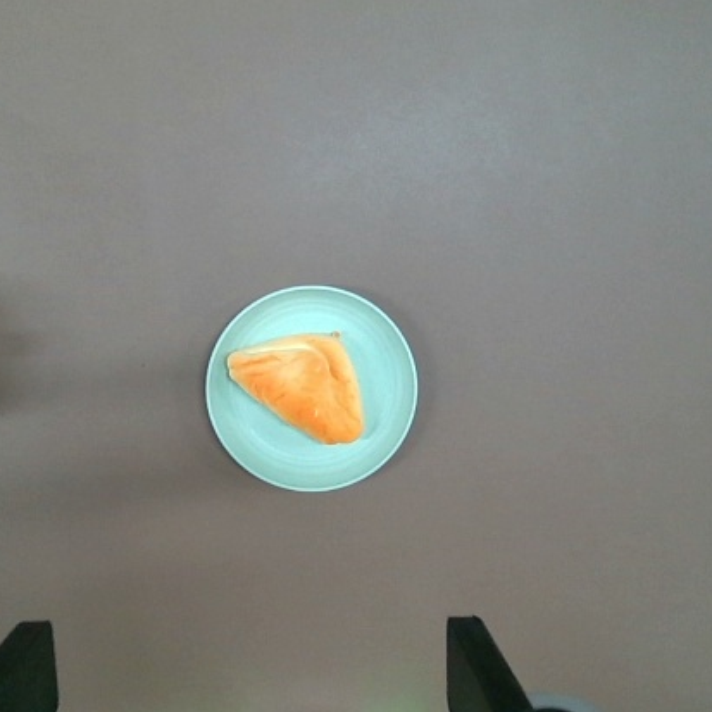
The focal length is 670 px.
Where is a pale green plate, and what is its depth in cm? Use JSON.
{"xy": [269, 450], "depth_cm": 65.0}
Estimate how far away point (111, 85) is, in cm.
59.4
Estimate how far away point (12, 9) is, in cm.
58.3
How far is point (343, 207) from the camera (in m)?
0.613
